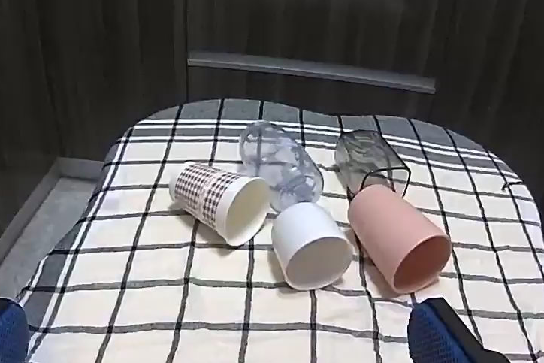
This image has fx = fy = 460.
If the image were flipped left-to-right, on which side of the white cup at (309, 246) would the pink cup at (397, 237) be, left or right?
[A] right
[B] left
[B]
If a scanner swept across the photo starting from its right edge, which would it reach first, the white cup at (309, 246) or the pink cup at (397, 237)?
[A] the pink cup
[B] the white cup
[A]
